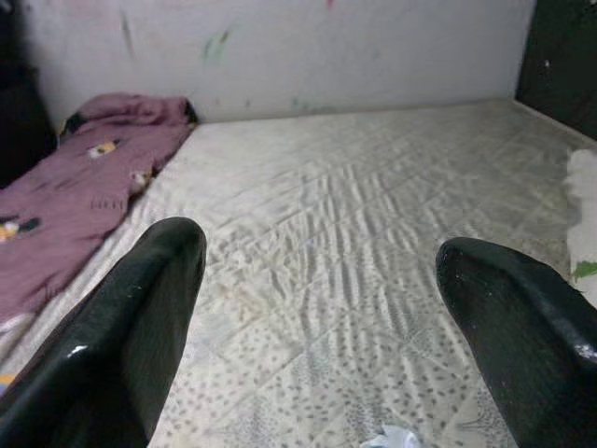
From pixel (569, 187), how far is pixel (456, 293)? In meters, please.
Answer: about 0.878 metres
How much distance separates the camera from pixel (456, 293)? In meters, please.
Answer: about 0.094 metres
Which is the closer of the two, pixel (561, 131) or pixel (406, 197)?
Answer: pixel (406, 197)
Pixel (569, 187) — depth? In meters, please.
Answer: about 0.791 metres
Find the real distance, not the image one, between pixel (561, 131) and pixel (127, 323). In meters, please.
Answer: about 1.425 metres
